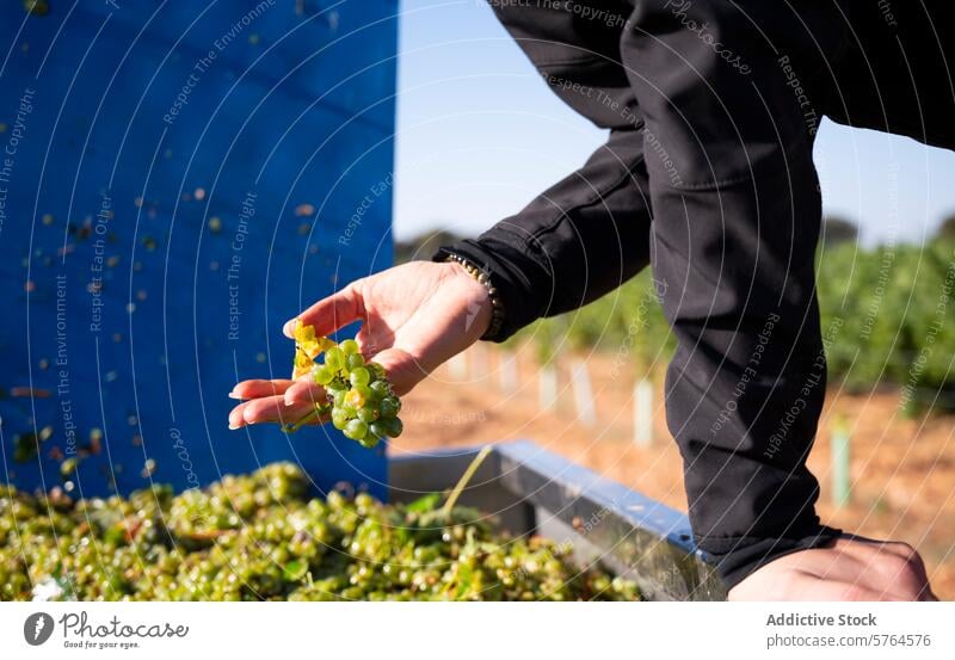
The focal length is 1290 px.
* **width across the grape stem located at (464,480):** 7 mm
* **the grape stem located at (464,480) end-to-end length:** 72 mm
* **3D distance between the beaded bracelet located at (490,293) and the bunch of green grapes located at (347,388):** 113 mm
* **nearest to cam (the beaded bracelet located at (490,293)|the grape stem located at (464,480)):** the beaded bracelet
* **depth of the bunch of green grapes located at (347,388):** 770 mm
